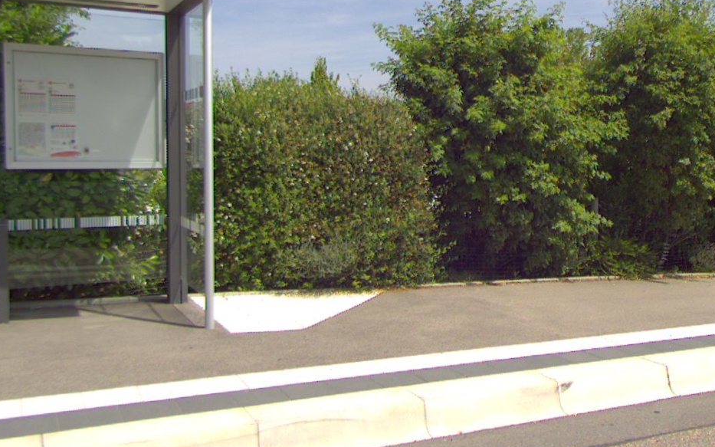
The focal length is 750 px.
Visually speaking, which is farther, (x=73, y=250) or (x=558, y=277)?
(x=558, y=277)

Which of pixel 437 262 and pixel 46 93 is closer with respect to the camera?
pixel 46 93

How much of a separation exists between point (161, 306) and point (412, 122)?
3227mm

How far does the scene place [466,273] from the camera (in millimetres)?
8893

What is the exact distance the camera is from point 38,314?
635 centimetres

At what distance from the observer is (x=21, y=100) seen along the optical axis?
21.0 ft

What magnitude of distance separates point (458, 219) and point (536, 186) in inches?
44.2

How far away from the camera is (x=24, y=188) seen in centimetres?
658

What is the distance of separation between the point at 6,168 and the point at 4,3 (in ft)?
6.85

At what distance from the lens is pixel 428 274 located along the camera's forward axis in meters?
8.76

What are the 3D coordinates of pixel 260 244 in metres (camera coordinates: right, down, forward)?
(-0.95, 0.20, 7.75)

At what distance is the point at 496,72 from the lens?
851cm

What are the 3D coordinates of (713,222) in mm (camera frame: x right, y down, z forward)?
(5438, 1, 11029)

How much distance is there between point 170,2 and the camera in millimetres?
6621

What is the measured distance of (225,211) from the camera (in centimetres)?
764

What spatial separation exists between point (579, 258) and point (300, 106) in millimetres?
4190

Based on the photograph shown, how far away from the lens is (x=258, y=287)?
7.59 metres

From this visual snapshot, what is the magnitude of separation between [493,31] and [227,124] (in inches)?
129

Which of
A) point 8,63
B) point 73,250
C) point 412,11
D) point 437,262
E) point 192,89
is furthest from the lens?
point 412,11

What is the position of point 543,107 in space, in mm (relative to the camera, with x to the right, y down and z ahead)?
(2112, -1256, 8303)

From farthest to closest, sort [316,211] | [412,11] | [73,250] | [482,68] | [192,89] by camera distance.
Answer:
[412,11]
[482,68]
[316,211]
[73,250]
[192,89]

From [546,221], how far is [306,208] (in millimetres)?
3118

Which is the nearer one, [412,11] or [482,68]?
[482,68]
